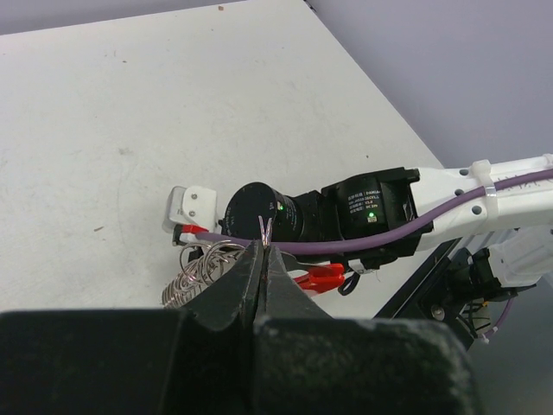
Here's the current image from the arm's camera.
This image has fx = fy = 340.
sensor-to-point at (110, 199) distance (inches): 18.8
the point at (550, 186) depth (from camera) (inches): 10.6
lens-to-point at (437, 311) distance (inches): 23.9
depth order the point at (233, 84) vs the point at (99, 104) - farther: point at (233, 84)
